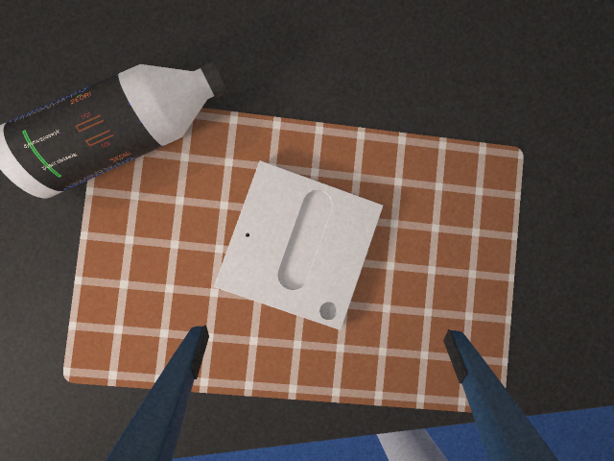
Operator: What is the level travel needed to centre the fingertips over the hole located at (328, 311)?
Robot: about 1.6 in
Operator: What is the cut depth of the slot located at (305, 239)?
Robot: about 0.2 in
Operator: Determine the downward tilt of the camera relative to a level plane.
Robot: about 86 deg
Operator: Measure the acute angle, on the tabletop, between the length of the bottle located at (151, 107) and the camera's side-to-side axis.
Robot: about 26 deg
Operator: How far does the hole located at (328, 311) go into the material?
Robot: about 0.3 in
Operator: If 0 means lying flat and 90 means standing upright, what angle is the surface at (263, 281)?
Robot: about 0 deg
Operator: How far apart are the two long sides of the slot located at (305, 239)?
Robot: about 1.2 in
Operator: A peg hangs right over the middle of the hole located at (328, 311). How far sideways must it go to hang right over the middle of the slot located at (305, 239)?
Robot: about 3.0 in
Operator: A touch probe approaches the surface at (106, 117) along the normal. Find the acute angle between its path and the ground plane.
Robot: about 73 deg
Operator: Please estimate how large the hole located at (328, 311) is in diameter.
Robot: about 0.7 in
